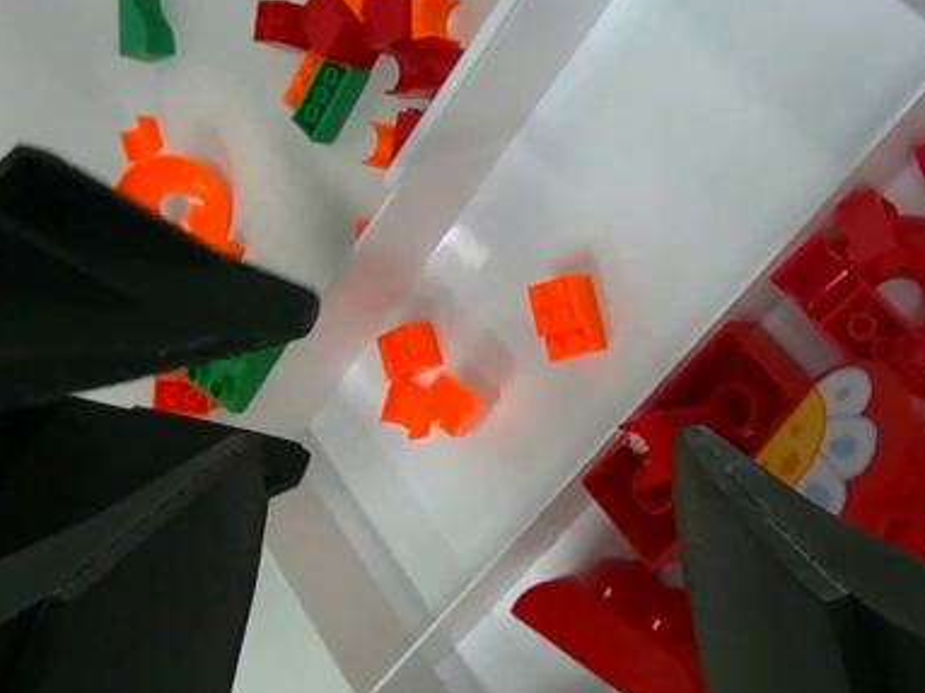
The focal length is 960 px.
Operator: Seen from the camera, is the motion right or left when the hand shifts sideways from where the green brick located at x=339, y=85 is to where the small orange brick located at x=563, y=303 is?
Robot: right
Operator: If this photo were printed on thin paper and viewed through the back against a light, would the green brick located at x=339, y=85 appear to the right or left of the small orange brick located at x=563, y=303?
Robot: right
